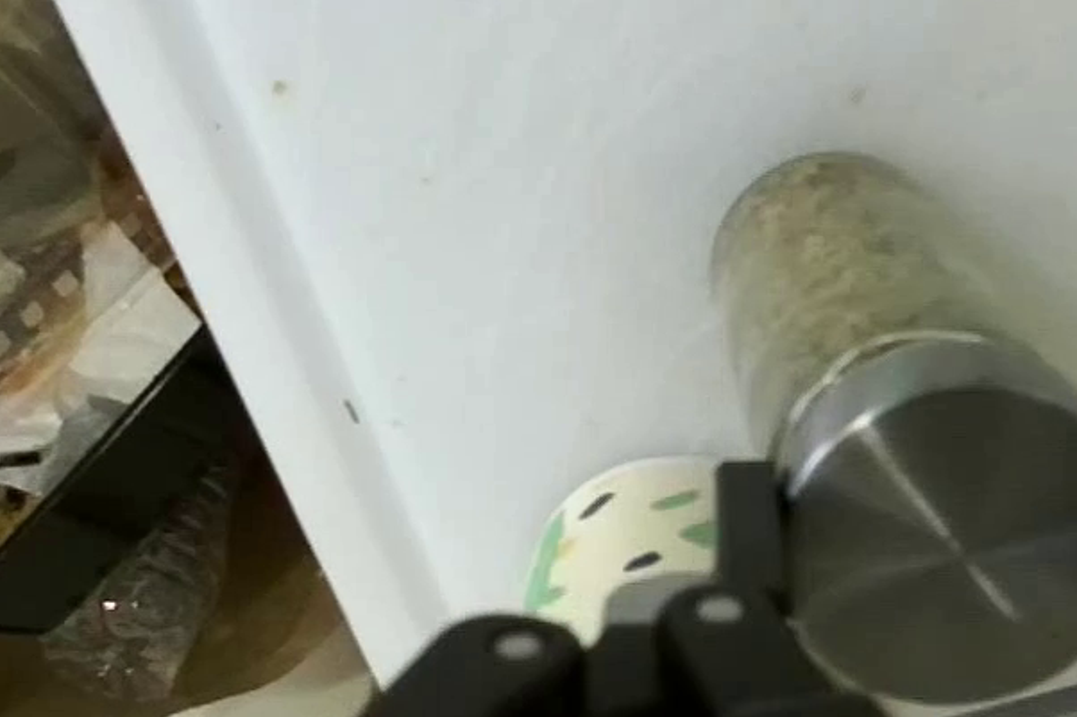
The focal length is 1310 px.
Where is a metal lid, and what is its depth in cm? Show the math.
Pixel: (959, 478)
Endpoints: (953, 346), (975, 700)
Size in pixels = sqrt((975 - 953)^2 + (700 - 346)^2) = 355 px
Physical size: about 4.2 cm
Distance = focal length * physical size / size in pixels = 1310 * 4.2 / 355 = 15.5 cm
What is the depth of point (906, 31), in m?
0.224
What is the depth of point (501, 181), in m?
0.231
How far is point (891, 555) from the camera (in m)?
0.153
